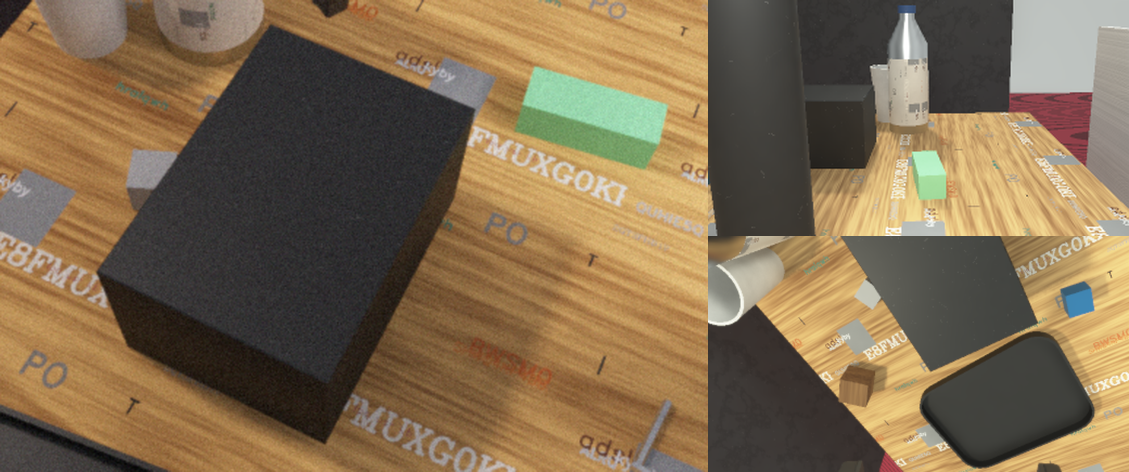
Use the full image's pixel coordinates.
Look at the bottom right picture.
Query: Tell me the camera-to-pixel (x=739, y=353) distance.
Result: 733 mm
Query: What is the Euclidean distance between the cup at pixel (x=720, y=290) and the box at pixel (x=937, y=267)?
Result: 250 mm
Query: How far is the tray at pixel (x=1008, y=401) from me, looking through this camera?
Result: 471 mm
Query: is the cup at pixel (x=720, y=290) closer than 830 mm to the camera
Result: yes
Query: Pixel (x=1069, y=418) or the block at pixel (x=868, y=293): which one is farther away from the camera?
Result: pixel (x=1069, y=418)
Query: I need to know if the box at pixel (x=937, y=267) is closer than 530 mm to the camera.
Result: yes
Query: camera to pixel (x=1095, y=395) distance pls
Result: 449 mm
